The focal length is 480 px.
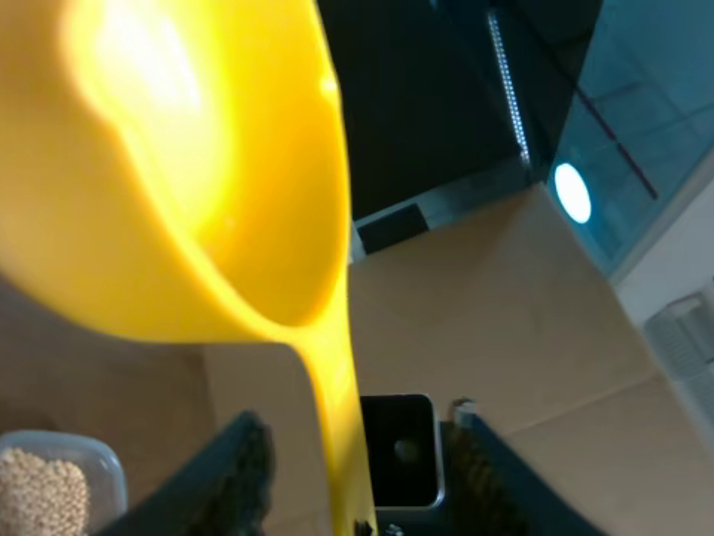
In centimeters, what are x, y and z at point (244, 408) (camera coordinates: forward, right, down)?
(93.2, -21.7, 27.1)

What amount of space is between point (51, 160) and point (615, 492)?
0.85 meters

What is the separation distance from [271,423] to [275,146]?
882mm

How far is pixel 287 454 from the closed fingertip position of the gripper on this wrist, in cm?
84.7

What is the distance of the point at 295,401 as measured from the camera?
914 millimetres

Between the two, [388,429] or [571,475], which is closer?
[388,429]

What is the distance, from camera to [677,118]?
165.1 centimetres

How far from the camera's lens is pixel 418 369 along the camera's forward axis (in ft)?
2.80

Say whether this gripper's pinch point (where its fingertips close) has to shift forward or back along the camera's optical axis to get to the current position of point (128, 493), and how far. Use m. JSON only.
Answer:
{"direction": "forward", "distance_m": 0.515}

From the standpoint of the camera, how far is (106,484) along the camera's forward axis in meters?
0.47

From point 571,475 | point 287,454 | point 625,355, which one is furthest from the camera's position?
point 287,454

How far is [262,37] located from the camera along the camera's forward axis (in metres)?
0.10

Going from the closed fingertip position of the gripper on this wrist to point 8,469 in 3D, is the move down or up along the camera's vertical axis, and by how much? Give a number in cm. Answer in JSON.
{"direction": "down", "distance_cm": 12.0}

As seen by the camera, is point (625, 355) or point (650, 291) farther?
point (650, 291)

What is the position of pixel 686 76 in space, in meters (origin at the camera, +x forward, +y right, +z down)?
(1.563, 1.081, -0.627)

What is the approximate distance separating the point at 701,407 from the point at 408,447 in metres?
2.75

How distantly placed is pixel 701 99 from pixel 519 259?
1.14 metres

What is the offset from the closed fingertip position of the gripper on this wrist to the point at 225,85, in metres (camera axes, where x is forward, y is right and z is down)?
(0.003, -0.027, -0.071)

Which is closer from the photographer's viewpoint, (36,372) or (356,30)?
(36,372)

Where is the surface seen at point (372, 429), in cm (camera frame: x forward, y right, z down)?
(18.4, 0.6, 6.2)

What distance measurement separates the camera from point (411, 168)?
92.7cm

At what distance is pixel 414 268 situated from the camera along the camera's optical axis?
93.1 centimetres

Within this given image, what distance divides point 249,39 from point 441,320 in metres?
0.81

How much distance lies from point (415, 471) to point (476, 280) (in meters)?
0.74

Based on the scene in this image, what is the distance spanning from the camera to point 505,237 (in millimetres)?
908

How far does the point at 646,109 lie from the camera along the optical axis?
72.04 inches

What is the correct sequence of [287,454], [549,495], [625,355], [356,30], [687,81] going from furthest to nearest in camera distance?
[687,81]
[356,30]
[287,454]
[625,355]
[549,495]
